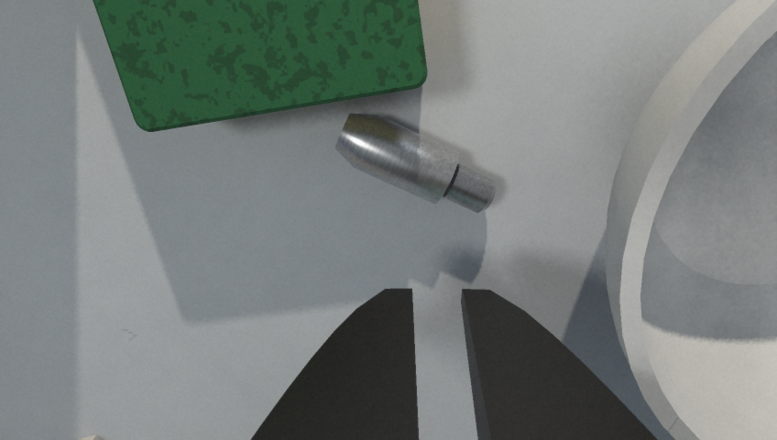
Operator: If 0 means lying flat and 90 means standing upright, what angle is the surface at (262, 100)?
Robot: 0°
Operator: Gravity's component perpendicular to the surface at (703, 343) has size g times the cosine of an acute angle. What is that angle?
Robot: 61°
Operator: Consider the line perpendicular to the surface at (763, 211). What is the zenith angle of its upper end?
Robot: 0°
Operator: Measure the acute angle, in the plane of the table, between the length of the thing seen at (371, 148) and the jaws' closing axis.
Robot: 25°
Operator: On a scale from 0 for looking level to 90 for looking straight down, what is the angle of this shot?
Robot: 68°
